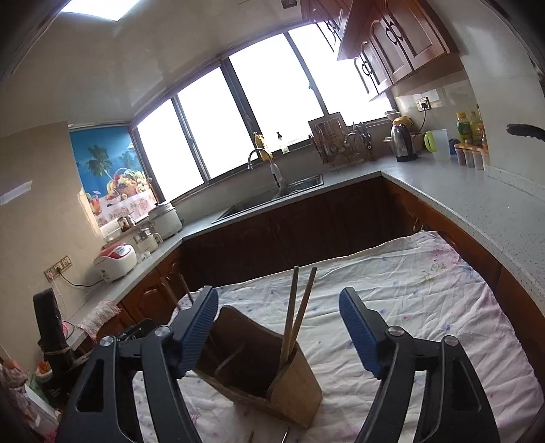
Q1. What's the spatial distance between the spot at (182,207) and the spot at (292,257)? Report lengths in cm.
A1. 138.5 centimeters

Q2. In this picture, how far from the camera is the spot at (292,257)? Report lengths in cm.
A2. 138.7 centimeters

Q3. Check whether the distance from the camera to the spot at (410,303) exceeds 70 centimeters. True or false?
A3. false

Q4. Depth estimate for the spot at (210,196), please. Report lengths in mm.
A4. 1964 millimeters

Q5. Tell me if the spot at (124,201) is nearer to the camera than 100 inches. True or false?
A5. true

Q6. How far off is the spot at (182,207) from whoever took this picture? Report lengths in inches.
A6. 81.9 inches

